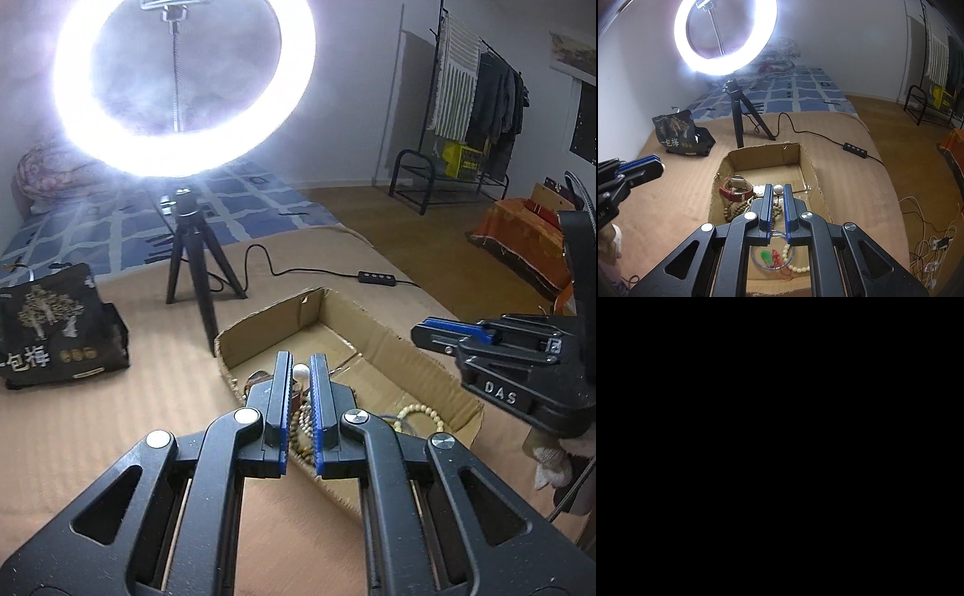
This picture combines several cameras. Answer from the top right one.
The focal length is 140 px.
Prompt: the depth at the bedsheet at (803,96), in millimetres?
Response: 660 millimetres

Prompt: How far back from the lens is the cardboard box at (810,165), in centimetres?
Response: 24.8 centimetres

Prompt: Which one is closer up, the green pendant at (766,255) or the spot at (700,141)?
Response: the green pendant at (766,255)

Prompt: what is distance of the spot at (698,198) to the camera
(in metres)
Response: 0.281 metres

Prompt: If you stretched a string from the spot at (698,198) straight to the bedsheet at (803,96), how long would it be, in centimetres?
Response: 62.9 centimetres

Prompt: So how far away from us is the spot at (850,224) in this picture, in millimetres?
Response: 67 millimetres

